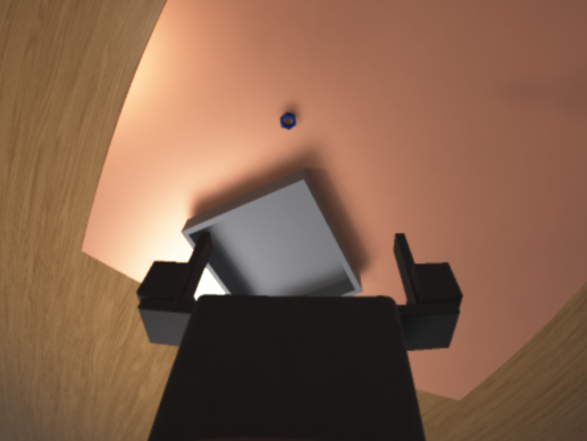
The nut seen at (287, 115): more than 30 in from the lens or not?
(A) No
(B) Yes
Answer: (A) No
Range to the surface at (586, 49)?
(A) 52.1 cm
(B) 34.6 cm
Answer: (B) 34.6 cm
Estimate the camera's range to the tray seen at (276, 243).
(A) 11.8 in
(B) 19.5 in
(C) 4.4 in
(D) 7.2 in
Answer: (B) 19.5 in
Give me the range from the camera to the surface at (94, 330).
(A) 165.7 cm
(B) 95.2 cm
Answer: (A) 165.7 cm
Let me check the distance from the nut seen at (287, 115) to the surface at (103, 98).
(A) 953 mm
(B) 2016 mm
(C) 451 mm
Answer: (A) 953 mm
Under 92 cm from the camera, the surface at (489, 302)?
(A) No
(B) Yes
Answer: (B) Yes
